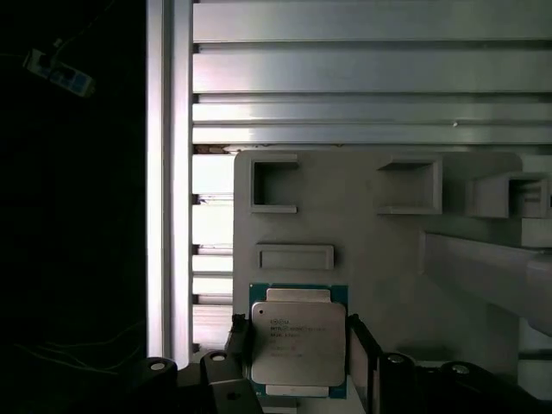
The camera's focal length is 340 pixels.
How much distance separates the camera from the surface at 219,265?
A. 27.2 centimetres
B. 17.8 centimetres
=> A
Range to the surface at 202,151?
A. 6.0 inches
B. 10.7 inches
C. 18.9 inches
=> B
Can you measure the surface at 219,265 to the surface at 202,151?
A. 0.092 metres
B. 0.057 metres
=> A
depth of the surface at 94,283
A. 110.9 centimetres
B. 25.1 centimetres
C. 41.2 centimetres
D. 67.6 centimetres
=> A
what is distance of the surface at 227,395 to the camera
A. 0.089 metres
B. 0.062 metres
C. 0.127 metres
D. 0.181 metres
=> A
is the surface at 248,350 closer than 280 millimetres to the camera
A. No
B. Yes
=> B
